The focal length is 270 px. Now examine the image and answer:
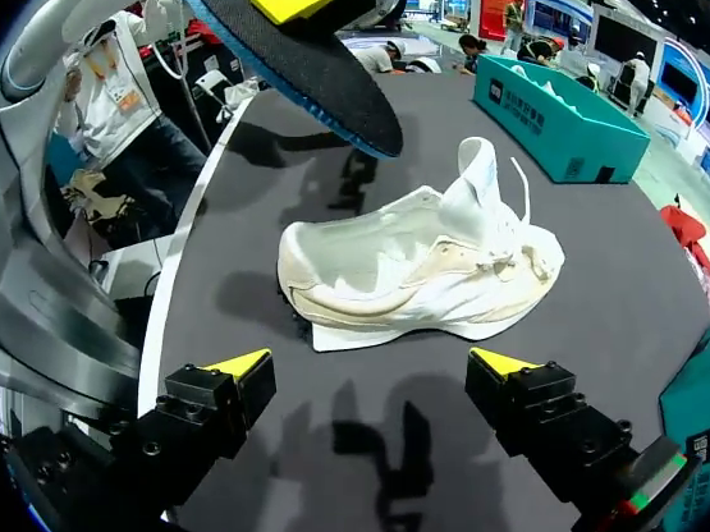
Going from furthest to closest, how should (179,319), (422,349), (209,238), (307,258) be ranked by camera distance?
(209,238)
(179,319)
(422,349)
(307,258)

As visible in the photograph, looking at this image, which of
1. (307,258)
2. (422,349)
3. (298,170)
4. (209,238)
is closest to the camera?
(307,258)

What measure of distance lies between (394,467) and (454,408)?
7.6 centimetres

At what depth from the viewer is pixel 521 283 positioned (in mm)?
216

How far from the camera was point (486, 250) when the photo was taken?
0.189 meters

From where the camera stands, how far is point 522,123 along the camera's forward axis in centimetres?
40.9

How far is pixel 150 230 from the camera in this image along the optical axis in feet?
4.435

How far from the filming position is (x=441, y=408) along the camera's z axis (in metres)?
0.212

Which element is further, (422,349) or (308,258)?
(422,349)

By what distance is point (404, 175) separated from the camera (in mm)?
395

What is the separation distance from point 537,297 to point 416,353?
13.4 centimetres

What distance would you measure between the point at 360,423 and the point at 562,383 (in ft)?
0.638

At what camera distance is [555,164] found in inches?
13.91

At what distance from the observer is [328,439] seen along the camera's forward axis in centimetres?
20.6

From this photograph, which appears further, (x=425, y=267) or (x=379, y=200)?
(x=379, y=200)

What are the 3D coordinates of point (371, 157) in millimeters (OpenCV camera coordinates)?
(27, -180, 427)

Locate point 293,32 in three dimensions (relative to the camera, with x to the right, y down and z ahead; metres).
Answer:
(-0.030, -0.108, 0.089)

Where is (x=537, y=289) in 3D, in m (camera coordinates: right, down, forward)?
(0.176, 0.024, 0.219)

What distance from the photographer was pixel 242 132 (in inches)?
21.77

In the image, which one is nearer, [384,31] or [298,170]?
[298,170]

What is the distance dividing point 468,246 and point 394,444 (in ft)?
0.585

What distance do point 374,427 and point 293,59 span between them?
26.1 centimetres

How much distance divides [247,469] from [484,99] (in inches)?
31.42
